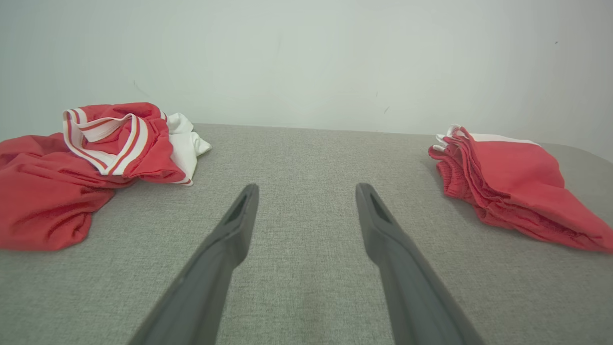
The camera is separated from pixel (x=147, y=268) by 179 mm.
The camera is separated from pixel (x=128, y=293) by 163 mm.
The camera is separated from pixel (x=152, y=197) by 243 mm.
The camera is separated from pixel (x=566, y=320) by 169 mm.
